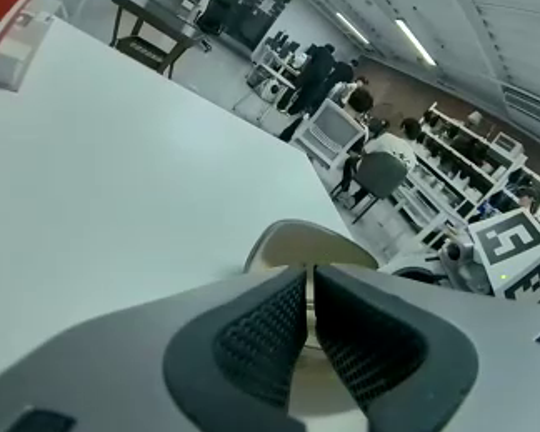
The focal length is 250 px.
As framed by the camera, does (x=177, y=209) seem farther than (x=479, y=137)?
No

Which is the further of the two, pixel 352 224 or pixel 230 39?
pixel 230 39

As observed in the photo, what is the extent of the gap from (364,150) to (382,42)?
3130mm

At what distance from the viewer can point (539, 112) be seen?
6.918 ft

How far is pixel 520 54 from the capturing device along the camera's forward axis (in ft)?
5.705

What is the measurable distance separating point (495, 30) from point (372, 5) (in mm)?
2344

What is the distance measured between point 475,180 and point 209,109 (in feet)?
12.949

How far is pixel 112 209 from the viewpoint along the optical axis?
207 mm

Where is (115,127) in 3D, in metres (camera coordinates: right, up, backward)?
(-0.188, 0.095, -0.271)

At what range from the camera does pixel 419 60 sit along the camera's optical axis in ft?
11.059

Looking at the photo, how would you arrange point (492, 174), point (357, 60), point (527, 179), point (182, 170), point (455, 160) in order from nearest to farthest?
point (182, 170) < point (527, 179) < point (492, 174) < point (455, 160) < point (357, 60)

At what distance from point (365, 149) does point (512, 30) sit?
93.57 inches

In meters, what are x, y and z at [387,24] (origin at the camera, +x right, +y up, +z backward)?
(2.040, 3.279, -3.237)

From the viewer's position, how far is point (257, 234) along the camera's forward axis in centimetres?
30.9

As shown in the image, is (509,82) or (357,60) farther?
(357,60)

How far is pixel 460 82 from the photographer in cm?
312.6

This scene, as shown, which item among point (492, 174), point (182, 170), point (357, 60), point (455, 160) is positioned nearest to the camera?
point (182, 170)

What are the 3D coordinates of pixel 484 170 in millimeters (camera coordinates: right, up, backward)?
(3107, 477, -2894)

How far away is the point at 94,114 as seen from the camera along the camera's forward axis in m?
0.258

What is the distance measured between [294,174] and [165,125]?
260 millimetres

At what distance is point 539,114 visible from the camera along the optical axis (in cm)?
212.0

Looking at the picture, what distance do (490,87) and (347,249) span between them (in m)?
4.702

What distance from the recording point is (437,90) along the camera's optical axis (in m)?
3.477
